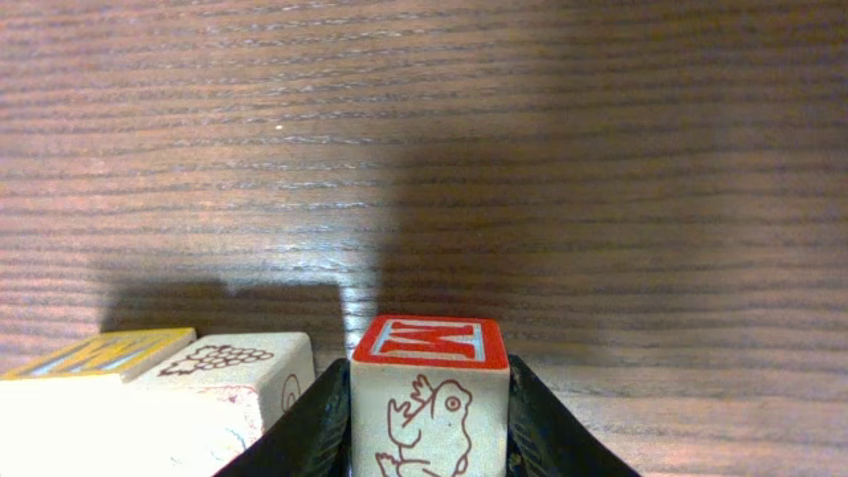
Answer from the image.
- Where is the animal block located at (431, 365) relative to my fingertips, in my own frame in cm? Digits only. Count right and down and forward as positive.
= [0.2, -1.6, -0.8]
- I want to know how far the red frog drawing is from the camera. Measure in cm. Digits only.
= 7.9
